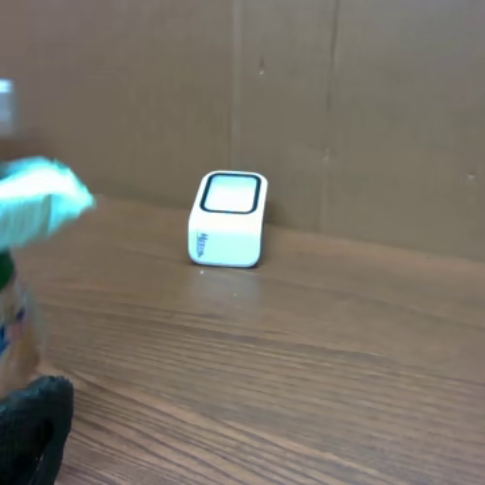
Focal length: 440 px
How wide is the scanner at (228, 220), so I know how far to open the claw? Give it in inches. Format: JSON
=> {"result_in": 3.6}
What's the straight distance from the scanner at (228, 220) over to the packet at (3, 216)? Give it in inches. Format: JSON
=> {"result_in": 13.2}
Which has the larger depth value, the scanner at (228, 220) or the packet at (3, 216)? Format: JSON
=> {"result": "scanner"}
